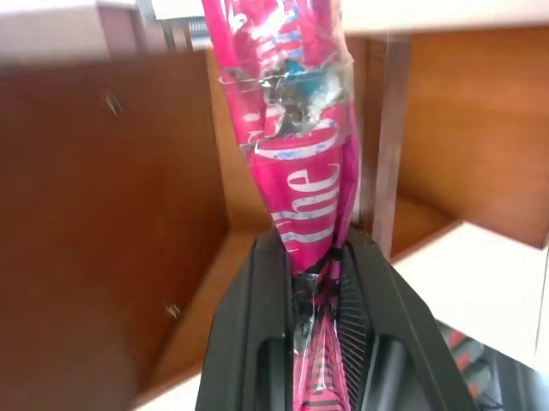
The surface at (319, 213) lies at roughly seventy millimetres from the camera.
Between the surface at (378, 223) and the surface at (292, 261), the one more in the foreground is the surface at (292, 261).
The distance between the lens and the surface at (138, 398) is one hundred ninety millimetres.
In the real scene, the surface at (248, 47) and the surface at (319, 213) are separated by thirty-five millimetres, point to point.
